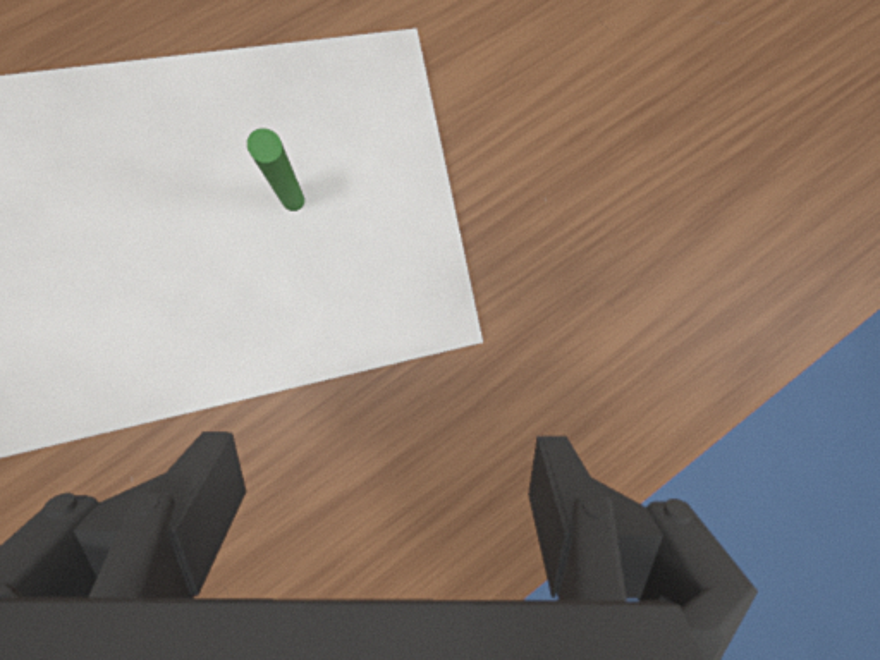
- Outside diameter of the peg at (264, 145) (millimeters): 10
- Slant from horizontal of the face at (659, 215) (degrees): 0
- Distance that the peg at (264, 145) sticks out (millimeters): 66
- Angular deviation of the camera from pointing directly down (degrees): 11
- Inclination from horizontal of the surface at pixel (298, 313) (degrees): 0
